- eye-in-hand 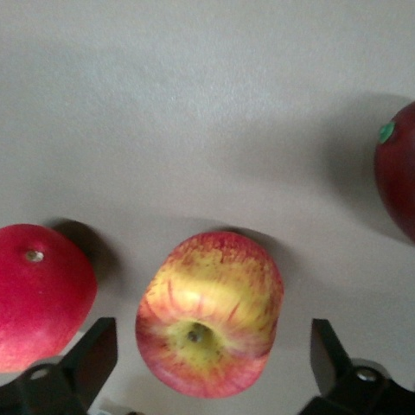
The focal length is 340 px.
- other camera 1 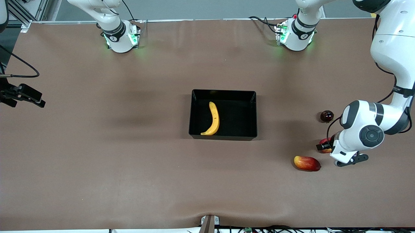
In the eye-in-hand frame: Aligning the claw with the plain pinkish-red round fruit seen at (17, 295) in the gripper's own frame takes 9.4 cm to the left and 2.2 cm up.
